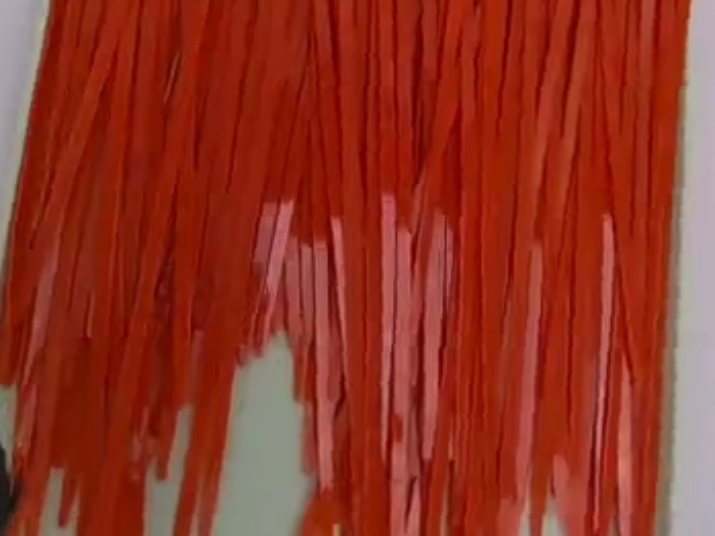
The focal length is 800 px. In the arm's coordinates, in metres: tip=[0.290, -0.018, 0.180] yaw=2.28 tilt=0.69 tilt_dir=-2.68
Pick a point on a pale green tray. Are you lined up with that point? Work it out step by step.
Pale green tray: pixel (240, 442)
Where the gripper would land, going straight down: (267, 370)
Error right in the picture ~ -0.009 m
Error up in the picture ~ -0.025 m
Picture right, in the arm's axes = (cos(yaw), sin(yaw)) = (cos(2.28), sin(2.28)) = (-0.651, 0.759)
Picture up, in the arm's axes = (-sin(yaw), cos(yaw)) = (-0.759, -0.651)
Move = error right * picture right + error up * picture up = -0.009 * (-0.651, 0.759) + (-0.025) * (-0.759, -0.651) = (0.025, 0.009) m
New position = tip + move = (0.290, -0.018) + (0.025, 0.009) = (0.315, -0.009) m
Length of the move = sqrt(0.025**2 + 0.009**2) = 0.027 m
Lined up (within 0.02 m)? 0.027 >= 0.02, so no
